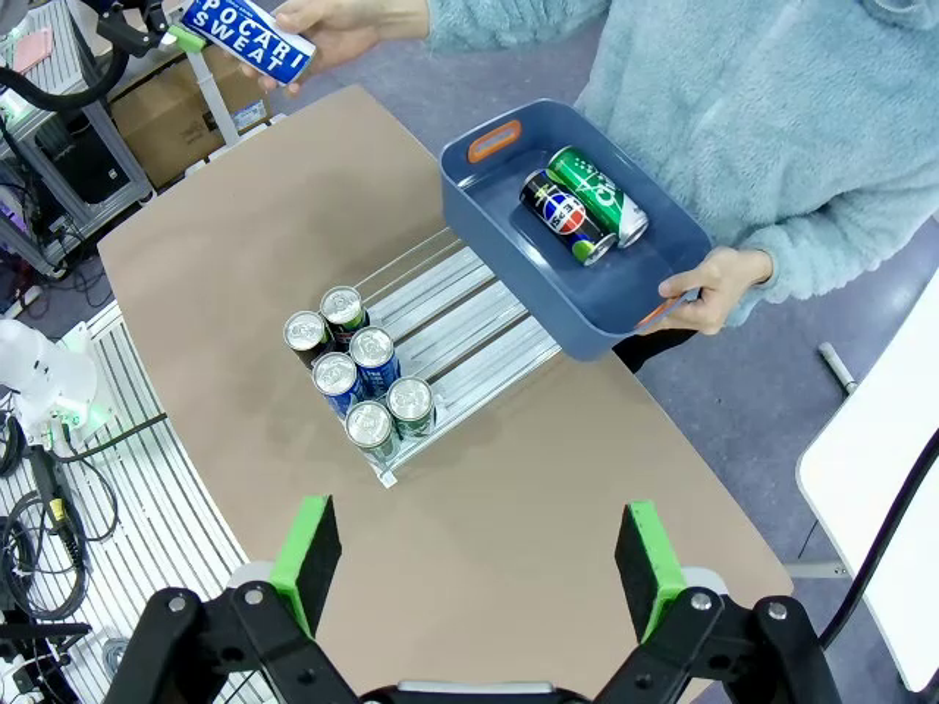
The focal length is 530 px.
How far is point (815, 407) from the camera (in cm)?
173.5
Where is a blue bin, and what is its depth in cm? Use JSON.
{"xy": [618, 294], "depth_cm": 58.8}
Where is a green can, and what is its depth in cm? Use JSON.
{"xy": [572, 169], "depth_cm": 57.9}
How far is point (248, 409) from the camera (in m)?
0.72
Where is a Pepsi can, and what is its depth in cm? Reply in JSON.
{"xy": [370, 348], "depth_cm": 60.2}
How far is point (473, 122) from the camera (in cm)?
200.2
